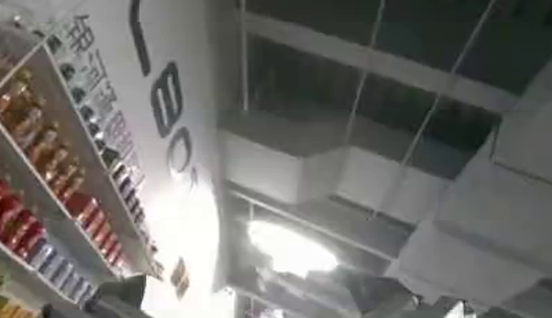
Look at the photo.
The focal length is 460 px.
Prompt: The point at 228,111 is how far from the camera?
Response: About 4.898 meters.

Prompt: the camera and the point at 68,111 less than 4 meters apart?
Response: Yep.

